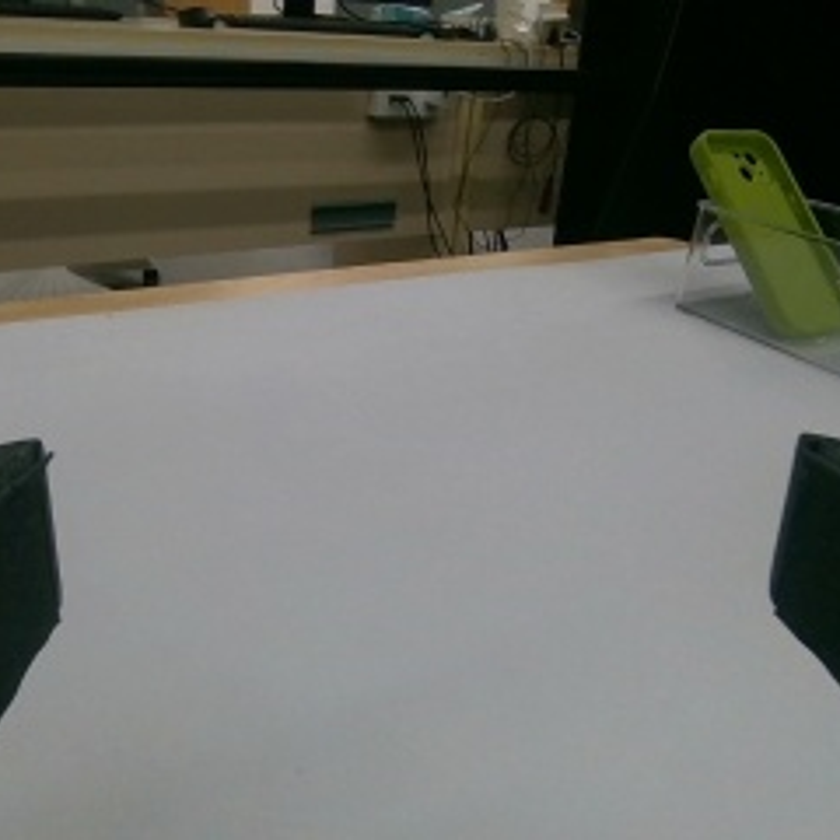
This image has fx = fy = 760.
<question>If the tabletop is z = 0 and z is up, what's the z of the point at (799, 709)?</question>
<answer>Around 0 millimetres</answer>
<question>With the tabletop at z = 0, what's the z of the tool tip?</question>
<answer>Around 110 millimetres</answer>
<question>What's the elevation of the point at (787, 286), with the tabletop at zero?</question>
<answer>Around 41 millimetres</answer>
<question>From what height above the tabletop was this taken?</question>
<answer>Around 169 millimetres</answer>
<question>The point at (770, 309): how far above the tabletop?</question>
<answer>Around 24 millimetres</answer>
